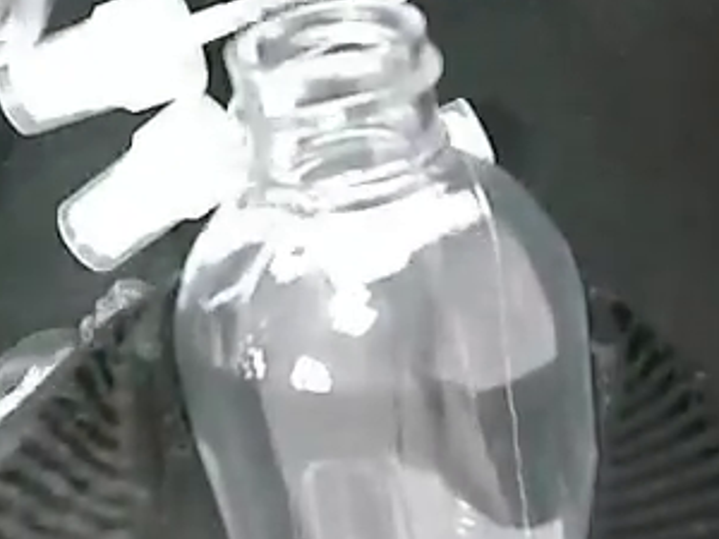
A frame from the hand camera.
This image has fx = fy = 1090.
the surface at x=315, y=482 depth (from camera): 125 mm
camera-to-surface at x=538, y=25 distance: 237 mm
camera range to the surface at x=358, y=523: 126 mm
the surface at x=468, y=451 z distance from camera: 123 mm
